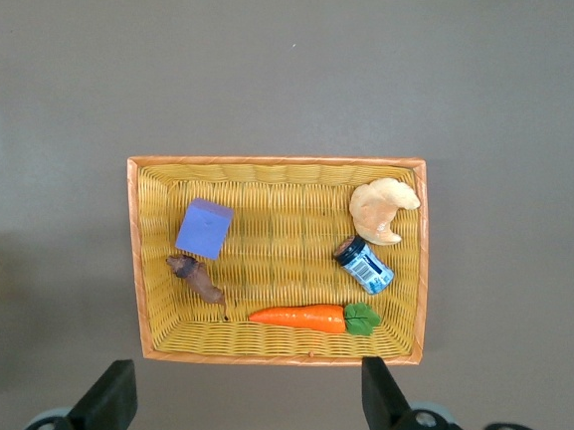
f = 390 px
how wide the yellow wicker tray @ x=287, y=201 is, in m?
The yellow wicker tray @ x=287, y=201 has a width of 0.396 metres.
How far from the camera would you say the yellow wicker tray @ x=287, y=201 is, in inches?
The yellow wicker tray @ x=287, y=201 is at a depth of 22.4 inches.
